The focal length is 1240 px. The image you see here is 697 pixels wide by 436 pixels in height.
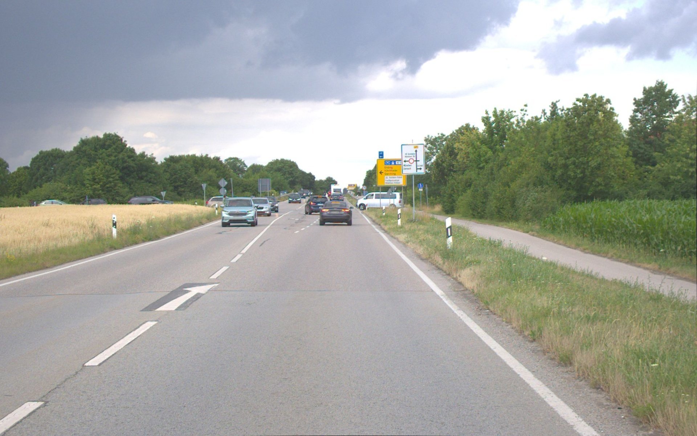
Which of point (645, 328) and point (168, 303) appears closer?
point (645, 328)

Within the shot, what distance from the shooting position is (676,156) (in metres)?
64.2

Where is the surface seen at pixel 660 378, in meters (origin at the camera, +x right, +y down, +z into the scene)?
(2.21, 1.15, 8.74)

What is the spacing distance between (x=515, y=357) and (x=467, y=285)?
9461 mm

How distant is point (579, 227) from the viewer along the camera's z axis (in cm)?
4836

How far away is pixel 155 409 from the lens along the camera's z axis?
29.8 ft

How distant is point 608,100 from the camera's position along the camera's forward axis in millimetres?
62345

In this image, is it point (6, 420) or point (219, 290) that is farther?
point (219, 290)

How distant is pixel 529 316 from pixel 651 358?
162 inches

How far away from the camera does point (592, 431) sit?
26.8 feet

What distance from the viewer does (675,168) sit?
62792 mm

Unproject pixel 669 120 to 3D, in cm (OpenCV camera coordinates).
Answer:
(1784, -510, 6856)

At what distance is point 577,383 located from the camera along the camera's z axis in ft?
33.8

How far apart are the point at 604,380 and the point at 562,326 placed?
2.89 m

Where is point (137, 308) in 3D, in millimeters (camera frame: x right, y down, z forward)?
(-2873, 1294, 17087)

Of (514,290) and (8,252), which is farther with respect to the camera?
(8,252)

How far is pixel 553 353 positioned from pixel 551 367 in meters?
0.76

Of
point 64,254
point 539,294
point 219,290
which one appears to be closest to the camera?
point 539,294

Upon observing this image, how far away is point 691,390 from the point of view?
8436mm

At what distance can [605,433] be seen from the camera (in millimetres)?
8163

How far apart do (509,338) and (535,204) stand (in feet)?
172

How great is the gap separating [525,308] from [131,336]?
4696mm

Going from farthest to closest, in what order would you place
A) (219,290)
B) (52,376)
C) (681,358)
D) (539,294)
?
(219,290) > (539,294) > (52,376) > (681,358)
